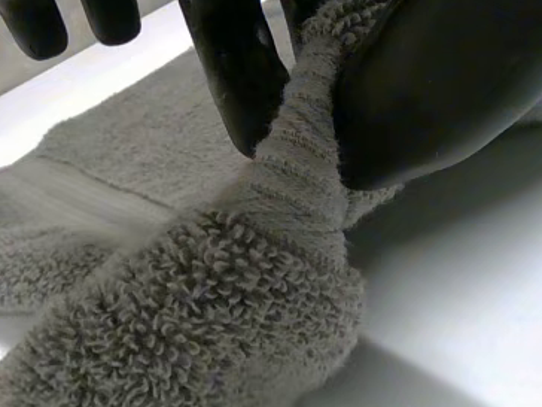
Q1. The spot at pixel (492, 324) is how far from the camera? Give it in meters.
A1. approx. 0.195 m

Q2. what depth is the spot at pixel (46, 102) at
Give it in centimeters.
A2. approx. 56.1 cm

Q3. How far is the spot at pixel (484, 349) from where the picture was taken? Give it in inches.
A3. approx. 7.4 in

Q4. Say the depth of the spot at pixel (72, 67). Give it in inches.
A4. approx. 24.6 in

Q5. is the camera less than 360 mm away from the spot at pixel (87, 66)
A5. no

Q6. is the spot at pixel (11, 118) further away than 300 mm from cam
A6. yes

